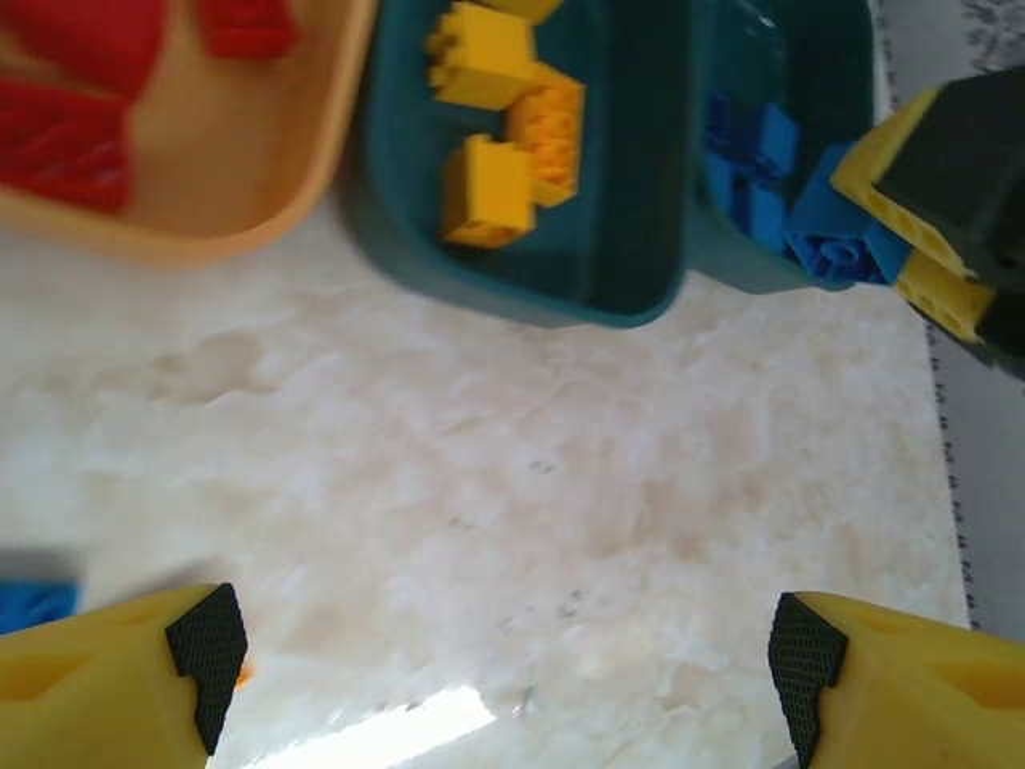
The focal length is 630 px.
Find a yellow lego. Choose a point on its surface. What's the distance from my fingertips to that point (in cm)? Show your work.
Where the fingertips would meet: pixel (507, 619), depth ≈ 9.4 cm
Yellow lego: pixel (478, 47), depth ≈ 28.9 cm
Forward = object depth - fingertip depth = 28.9 - 9.4 = 19.5 cm
Right of the fingertips ≈ -1.2 cm
Down from the fingertips ≈ -19.2 cm
Distance = √(forward² + right² + down²) = √(19.5² + (-1.2)² + (-19.2)²) = 27.4 cm
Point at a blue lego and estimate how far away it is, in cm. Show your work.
Pixel: (838, 241)
Edge pixels: (810, 178), (872, 283)
Size in pixels = √((872 - 810)² + (283 - 178)²) = 122 px
Physical size ≈ 4.5 cm
Depth = focal length · physical size / size in pixels = 630 · 4.5 / 122 = 23.2 cm
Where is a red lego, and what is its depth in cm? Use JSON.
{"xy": [61, 136], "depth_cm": 20.8}
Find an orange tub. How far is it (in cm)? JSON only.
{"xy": [236, 140], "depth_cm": 25.9}
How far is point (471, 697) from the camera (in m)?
0.293
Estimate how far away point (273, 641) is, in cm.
25.0
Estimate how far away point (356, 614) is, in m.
0.269
